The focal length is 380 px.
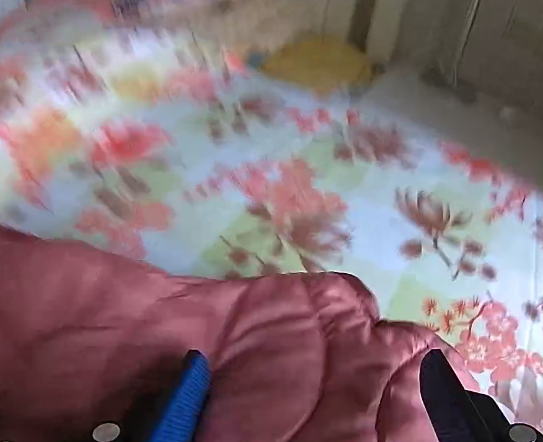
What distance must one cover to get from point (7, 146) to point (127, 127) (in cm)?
12.4

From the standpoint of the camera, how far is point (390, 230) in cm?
28.0

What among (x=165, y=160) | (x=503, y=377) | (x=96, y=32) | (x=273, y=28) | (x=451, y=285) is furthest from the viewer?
(x=273, y=28)

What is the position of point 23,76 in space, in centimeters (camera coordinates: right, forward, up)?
(-28.3, 34.4, 17.0)

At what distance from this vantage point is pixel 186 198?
292mm

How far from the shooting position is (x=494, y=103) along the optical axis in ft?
2.68

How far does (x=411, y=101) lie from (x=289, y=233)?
64.5 centimetres

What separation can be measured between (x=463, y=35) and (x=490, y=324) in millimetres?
815

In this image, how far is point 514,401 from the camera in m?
0.18

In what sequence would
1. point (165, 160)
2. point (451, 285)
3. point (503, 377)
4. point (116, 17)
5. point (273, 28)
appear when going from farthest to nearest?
point (273, 28) → point (116, 17) → point (165, 160) → point (451, 285) → point (503, 377)

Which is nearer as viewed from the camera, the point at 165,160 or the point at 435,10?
the point at 165,160

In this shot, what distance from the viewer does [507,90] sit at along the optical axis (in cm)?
78.4

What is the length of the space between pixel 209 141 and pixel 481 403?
0.32m

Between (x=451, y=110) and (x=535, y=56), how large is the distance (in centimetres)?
28.1

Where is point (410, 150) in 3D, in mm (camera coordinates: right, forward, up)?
(137, 360, 73)

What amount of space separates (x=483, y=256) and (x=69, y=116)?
0.40 meters

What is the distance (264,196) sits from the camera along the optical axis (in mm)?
296

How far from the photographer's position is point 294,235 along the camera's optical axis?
0.27 m

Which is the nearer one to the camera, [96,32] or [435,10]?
[96,32]

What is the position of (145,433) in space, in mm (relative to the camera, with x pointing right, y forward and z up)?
(-31, 76, -48)

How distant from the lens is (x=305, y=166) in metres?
0.33

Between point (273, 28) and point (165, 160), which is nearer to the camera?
point (165, 160)

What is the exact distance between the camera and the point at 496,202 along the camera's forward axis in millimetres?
318
